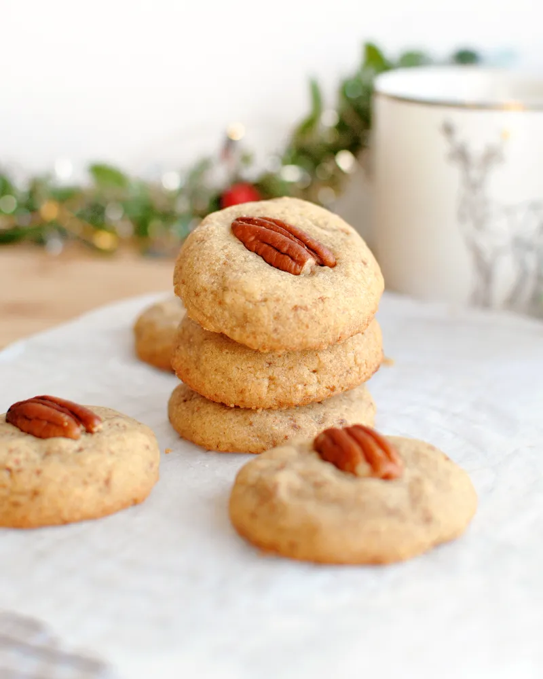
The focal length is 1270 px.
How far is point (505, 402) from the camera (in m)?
0.375
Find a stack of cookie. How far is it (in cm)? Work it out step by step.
Pixel: (274, 326)
Edge pixels: (248, 451), (301, 200)
Span in the image = sqrt((301 - 248)^2 + (451 - 200)^2) = 257 px
True span ≈ 6.8 cm
Distance from the camera = focal length * true span / span in the image = 1270 * 6.8 / 257 = 33.6 cm
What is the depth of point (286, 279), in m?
0.326
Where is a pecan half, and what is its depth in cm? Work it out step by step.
Pixel: (281, 244)
Edge pixels: (232, 223), (334, 265)
Span in the image = sqrt((334 - 232)^2 + (265 - 223)^2) = 110 px
True span ≈ 2.9 cm
Distance from the camera = focal length * true span / span in the image = 1270 * 2.9 / 110 = 33.5 cm
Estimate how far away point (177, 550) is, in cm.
29.8
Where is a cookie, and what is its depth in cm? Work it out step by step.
Pixel: (349, 506)
Edge pixels: (229, 506), (476, 504)
Span in the image = sqrt((476 - 229)^2 + (506 - 504)^2) = 247 px
True span ≈ 5.8 cm
Distance from the camera = focal length * true span / span in the image = 1270 * 5.8 / 247 = 29.8 cm
